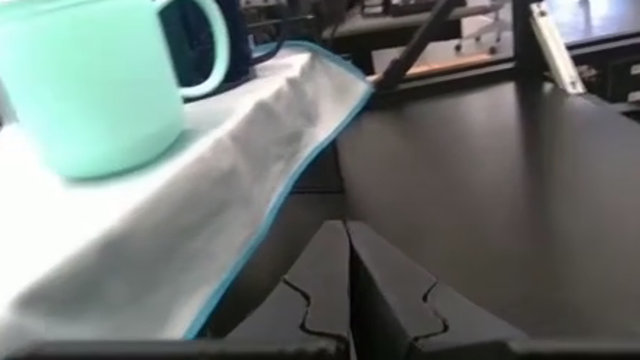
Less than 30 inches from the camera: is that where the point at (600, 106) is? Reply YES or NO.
YES
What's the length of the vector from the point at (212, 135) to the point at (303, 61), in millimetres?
159
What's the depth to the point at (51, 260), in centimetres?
17.3
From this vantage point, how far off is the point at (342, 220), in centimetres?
44.9
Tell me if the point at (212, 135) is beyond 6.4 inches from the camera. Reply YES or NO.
YES
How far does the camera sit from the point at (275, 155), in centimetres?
34.5
